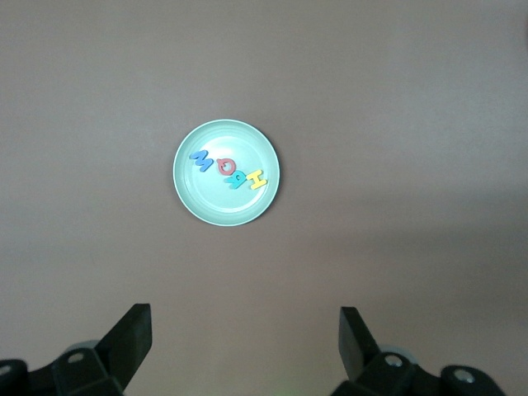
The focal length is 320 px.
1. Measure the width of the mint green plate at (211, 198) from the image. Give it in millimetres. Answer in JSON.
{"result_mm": 199}
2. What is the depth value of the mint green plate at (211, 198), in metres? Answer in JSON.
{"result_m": 0.624}
